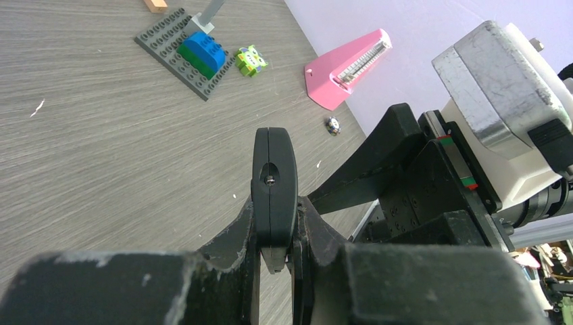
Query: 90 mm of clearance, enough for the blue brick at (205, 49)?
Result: yes
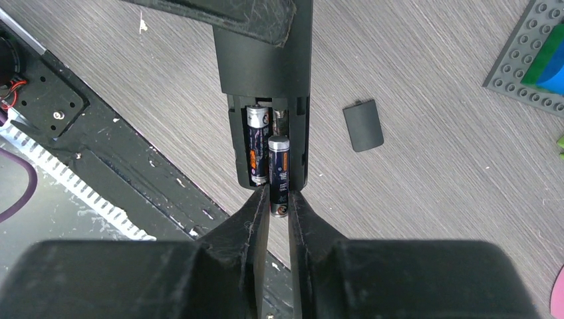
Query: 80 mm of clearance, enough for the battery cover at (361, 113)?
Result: yes
